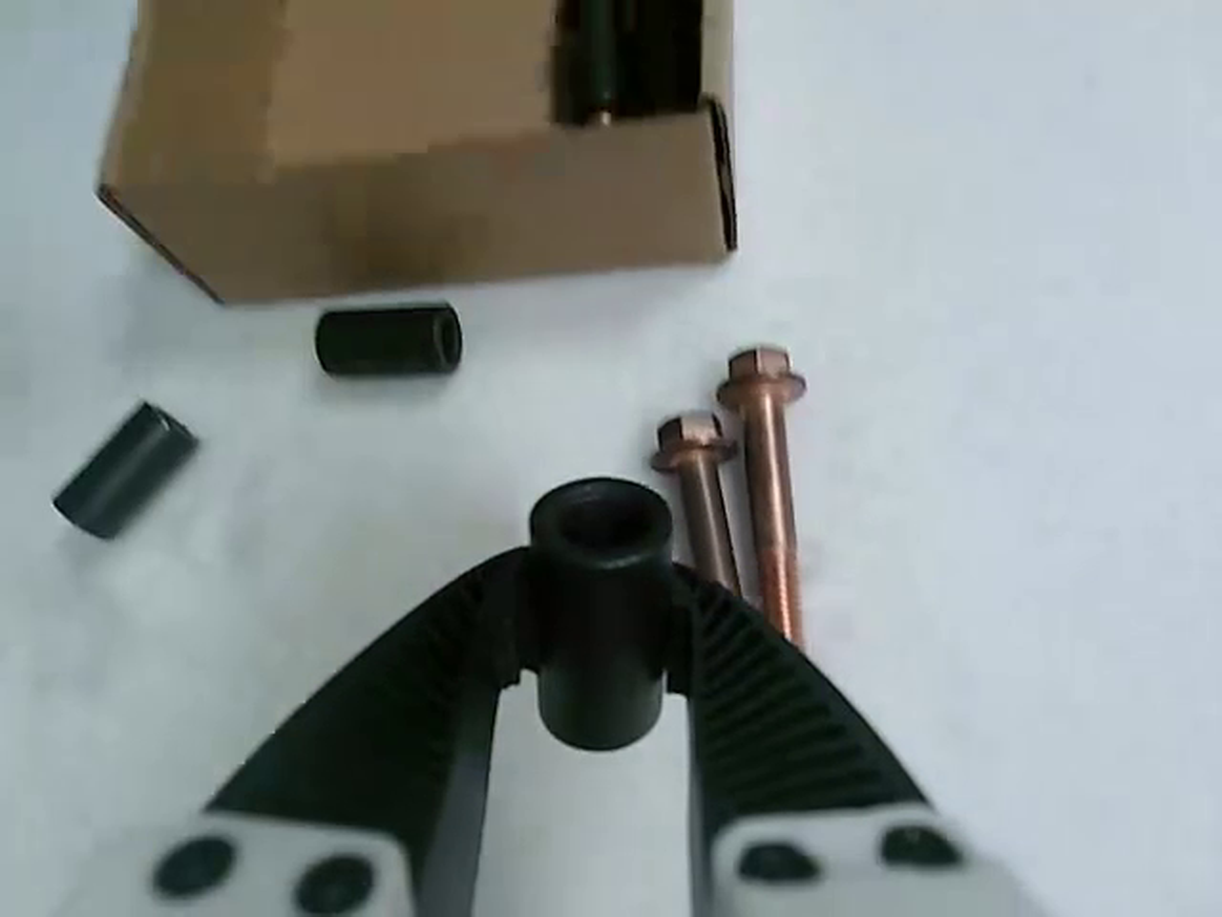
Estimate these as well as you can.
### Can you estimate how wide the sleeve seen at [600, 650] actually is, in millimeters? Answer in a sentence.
The breadth of the sleeve seen at [600, 650] is about 20 mm.

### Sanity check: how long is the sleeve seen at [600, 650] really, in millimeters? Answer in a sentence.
The longest measurement of the sleeve seen at [600, 650] is around 43 mm.

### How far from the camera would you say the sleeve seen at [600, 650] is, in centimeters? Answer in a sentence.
From where the picture was taken, the sleeve seen at [600, 650] is about 12.2 cm away.

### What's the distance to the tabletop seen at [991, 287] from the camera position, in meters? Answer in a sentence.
The tabletop seen at [991, 287] has a depth from the camera of 0.212 m.

